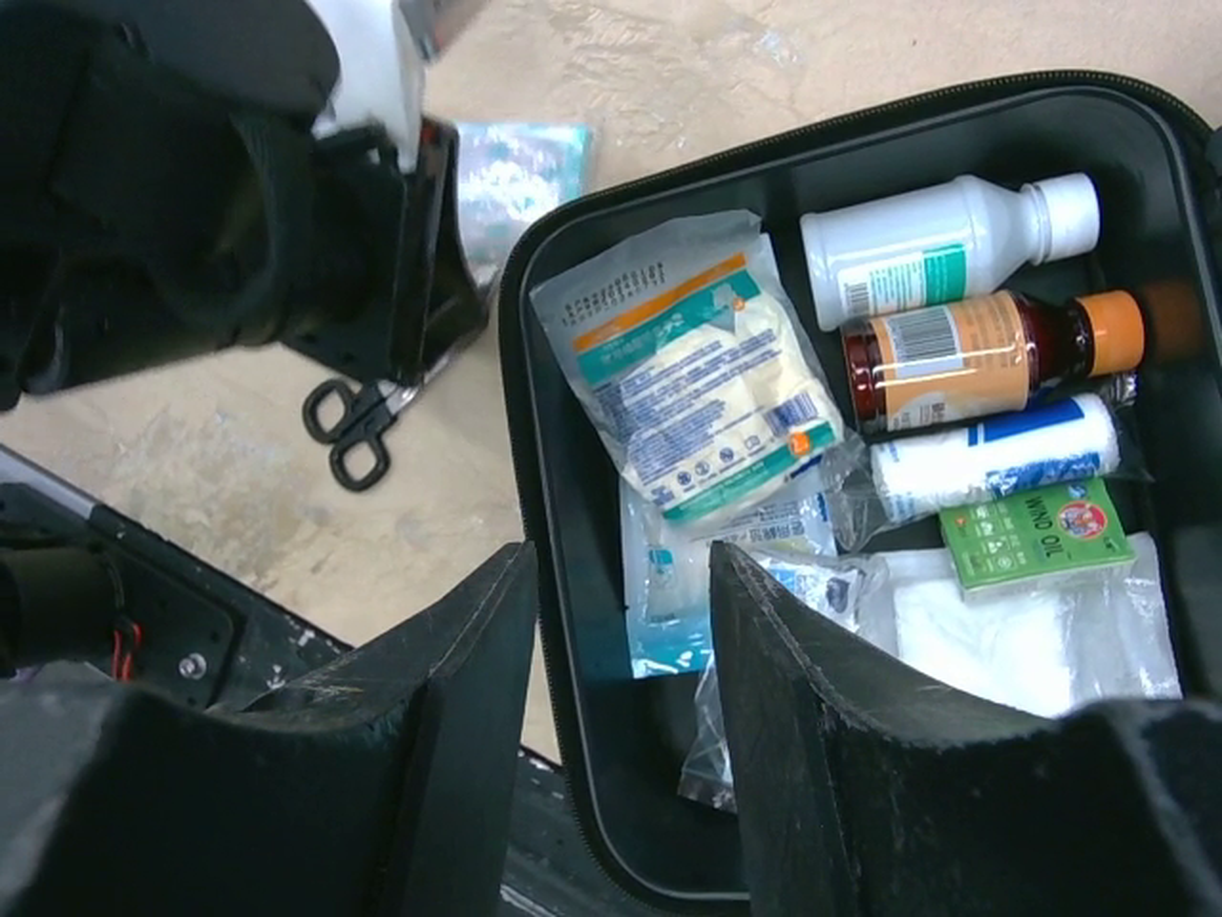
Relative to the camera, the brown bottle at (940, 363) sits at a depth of two hundred sixty-three millimetres.
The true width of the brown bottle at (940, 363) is forty-one millimetres.
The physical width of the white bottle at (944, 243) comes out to forty-one millimetres.
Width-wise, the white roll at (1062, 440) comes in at twenty-nine millimetres.
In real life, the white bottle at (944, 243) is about ninety-nine millimetres long.
